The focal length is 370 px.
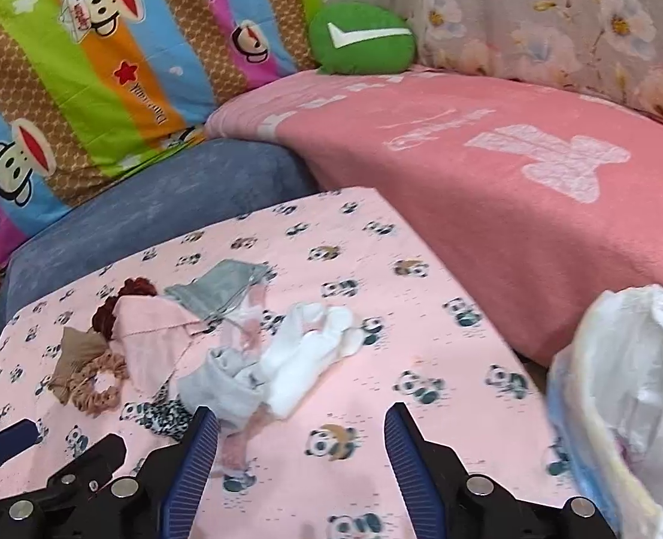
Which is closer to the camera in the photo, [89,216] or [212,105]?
[89,216]

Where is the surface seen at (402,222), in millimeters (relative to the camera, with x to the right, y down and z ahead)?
(87, -59, 452)

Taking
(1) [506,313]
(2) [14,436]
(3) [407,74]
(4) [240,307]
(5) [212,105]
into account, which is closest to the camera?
(2) [14,436]

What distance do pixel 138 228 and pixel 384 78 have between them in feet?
2.507

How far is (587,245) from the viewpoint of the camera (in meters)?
0.333

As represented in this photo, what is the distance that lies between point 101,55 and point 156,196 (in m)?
0.434

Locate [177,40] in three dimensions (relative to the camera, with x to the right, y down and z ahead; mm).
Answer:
(-391, -642, 809)

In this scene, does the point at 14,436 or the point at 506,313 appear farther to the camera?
the point at 506,313

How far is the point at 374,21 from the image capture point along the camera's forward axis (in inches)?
41.05

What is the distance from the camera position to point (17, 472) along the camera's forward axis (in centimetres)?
23.0

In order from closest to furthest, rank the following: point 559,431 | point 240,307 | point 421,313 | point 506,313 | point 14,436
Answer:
point 14,436 → point 559,431 → point 421,313 → point 240,307 → point 506,313

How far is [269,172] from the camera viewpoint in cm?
76.6

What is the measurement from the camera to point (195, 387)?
9.39 inches

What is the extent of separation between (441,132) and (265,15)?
31.18 inches

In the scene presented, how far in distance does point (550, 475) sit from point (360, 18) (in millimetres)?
1300

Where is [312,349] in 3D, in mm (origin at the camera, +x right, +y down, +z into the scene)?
(-14, 60, 275)

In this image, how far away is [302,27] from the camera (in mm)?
1063

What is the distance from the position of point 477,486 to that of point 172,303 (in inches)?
12.99

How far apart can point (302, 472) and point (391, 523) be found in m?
0.070

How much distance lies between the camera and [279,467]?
0.225 meters

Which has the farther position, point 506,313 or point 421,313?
point 506,313

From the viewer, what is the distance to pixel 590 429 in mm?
172

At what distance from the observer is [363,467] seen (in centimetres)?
21.8
